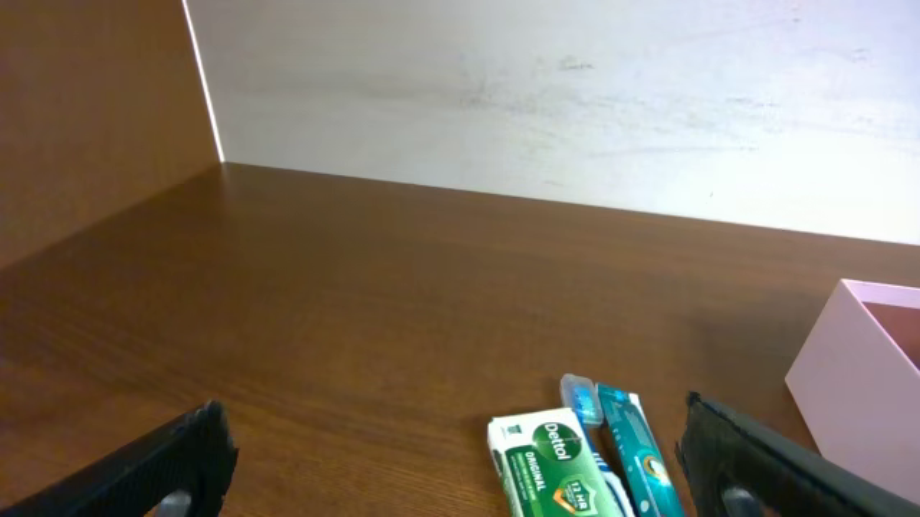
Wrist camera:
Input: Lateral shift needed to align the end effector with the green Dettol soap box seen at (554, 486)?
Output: Right: 4.9 cm.
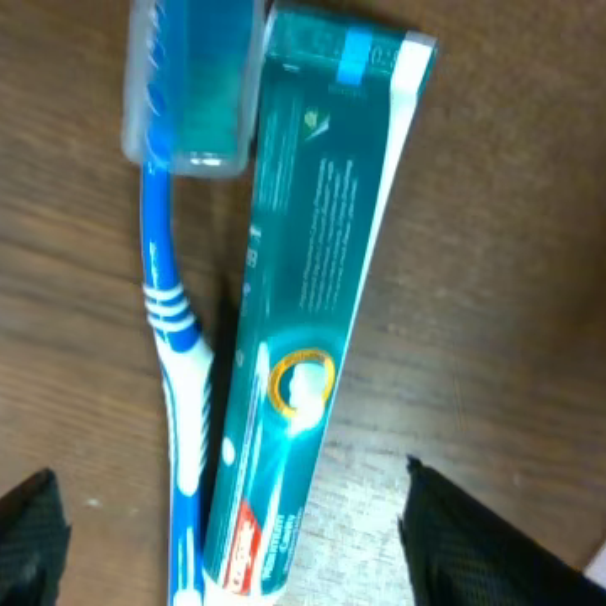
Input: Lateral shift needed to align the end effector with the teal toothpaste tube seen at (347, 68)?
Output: Right: 2.1 cm.
